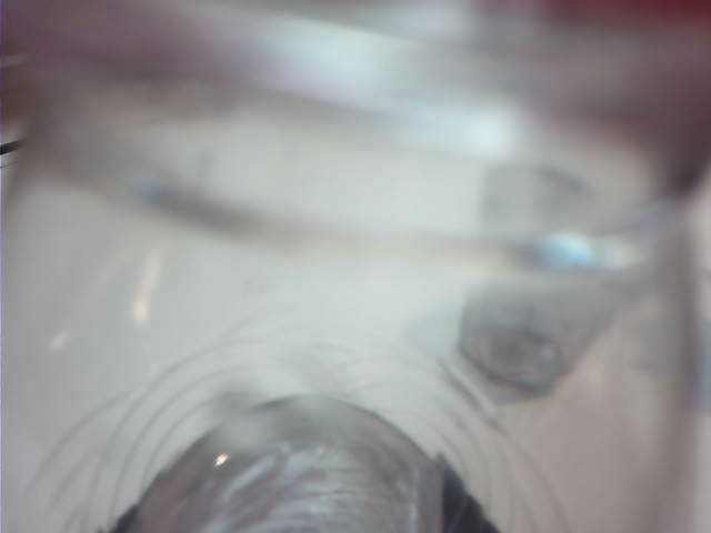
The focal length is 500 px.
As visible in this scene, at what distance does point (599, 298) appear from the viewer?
1.104ft

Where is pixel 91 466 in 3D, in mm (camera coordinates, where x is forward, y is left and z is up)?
(204, 110, -80)

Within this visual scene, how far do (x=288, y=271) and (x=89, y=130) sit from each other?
0.216 m

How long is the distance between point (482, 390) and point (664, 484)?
0.093 m

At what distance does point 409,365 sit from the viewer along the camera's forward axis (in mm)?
268

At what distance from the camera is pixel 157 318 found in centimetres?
26.6

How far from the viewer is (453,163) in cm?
44.8

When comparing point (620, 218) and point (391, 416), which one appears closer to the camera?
point (391, 416)

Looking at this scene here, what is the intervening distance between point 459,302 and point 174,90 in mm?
337

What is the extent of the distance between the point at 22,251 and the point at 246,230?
12.5 cm

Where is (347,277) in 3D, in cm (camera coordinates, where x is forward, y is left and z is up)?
(31.3, 1.1, -0.6)

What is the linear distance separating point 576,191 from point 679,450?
248mm

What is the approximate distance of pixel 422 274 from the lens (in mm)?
326

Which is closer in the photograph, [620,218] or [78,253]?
[78,253]

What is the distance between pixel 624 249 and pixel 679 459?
0.589ft

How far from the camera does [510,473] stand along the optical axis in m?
0.231

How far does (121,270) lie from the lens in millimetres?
288

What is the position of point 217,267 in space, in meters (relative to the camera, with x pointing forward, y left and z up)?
(0.302, 0.088, 0.000)

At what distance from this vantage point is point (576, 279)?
1.145 feet

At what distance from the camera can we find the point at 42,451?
0.672 feet
